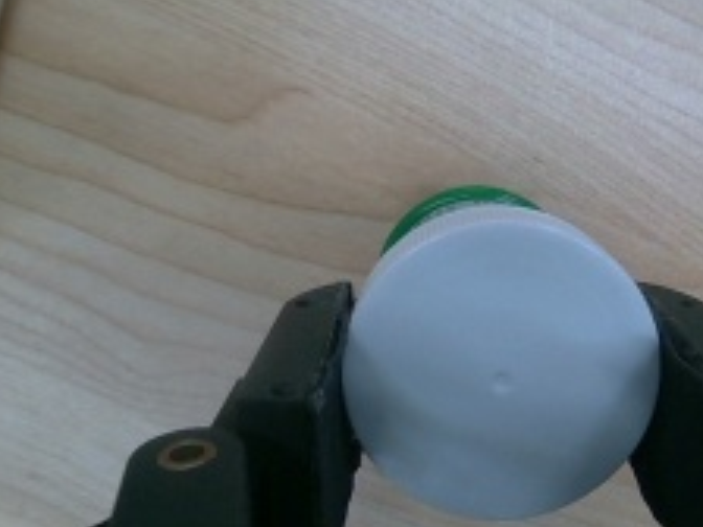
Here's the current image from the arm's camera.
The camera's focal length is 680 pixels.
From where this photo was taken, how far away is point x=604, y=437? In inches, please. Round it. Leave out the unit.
3
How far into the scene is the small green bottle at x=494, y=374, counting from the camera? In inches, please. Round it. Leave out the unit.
3
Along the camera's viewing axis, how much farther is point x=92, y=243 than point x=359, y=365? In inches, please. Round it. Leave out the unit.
3
